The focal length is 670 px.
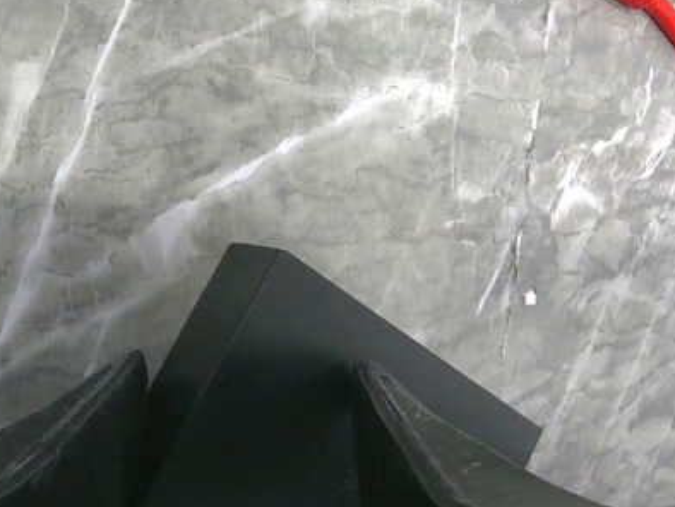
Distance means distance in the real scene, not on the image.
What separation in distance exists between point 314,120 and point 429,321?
6.7 centimetres

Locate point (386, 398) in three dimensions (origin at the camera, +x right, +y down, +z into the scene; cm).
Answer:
(0.8, 2.6, 11.9)

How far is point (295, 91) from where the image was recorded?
0.547 feet

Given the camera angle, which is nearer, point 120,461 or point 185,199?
point 120,461

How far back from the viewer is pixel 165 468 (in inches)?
5.04

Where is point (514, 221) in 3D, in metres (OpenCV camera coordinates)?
(0.054, -0.009, 0.212)

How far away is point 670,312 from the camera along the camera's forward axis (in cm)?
26.2

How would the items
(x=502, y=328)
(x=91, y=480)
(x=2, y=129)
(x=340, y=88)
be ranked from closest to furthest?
(x=91, y=480) < (x=2, y=129) < (x=340, y=88) < (x=502, y=328)

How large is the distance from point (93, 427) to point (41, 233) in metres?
0.049

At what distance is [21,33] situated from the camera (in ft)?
0.430

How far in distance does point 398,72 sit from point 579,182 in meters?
0.080

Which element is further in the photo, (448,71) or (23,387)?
(448,71)

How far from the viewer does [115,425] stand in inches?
4.70

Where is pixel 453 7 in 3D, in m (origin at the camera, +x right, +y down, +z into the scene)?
(0.031, -0.068, 0.193)

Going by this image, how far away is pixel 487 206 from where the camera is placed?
205 mm

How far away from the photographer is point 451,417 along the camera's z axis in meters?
0.169

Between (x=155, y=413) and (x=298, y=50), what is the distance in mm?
93

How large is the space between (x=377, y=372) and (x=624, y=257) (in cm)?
14.2

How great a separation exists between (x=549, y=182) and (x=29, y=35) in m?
0.156

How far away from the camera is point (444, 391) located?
0.552ft

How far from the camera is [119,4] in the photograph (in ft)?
0.464

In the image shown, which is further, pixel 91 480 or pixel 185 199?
pixel 185 199

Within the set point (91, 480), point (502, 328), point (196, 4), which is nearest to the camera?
point (91, 480)
